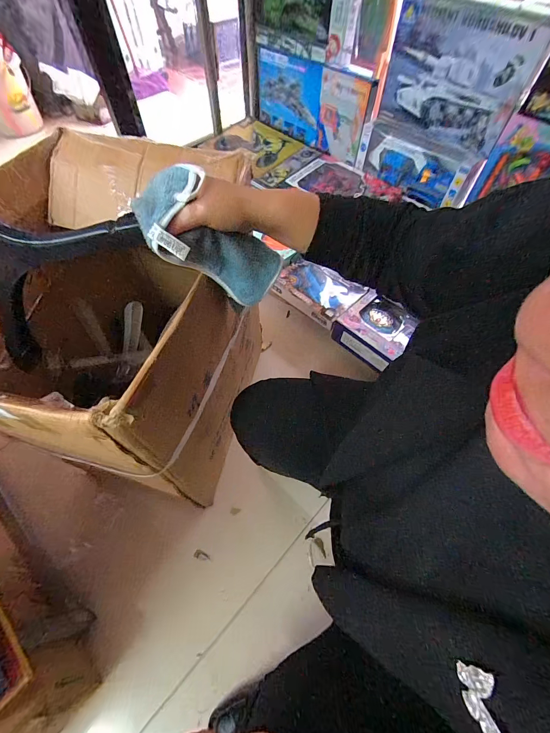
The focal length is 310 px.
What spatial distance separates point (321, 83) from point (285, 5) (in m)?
0.388

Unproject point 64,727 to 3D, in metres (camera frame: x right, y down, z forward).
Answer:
(-0.423, 0.729, 0.632)

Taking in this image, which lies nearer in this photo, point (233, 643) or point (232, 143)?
point (233, 643)

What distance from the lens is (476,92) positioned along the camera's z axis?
3.669 feet

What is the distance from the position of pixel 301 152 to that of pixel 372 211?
1.406m

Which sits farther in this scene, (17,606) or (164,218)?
(17,606)

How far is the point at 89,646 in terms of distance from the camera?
2.221ft

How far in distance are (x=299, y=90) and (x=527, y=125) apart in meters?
1.008

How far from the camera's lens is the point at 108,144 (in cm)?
59.4

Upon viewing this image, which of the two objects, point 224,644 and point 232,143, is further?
point 232,143

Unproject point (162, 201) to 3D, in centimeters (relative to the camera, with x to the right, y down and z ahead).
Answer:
(-12.0, -17.5, 33.3)

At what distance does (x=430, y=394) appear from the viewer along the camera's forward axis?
466 mm

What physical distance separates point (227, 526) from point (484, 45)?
172.9 centimetres

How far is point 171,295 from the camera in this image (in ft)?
2.585

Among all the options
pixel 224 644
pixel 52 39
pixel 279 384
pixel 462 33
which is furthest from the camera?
pixel 52 39

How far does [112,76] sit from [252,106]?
67.0 cm

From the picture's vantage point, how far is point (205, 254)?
39.4 cm

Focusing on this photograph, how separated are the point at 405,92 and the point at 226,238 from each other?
1.413m

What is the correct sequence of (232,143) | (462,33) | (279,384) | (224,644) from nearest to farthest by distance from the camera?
(279,384) → (224,644) → (462,33) → (232,143)

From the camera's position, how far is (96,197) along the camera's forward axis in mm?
623

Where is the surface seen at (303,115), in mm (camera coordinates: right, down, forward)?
(144, -1265, 1580)

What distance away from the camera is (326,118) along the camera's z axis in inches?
56.44

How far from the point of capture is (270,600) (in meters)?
0.742
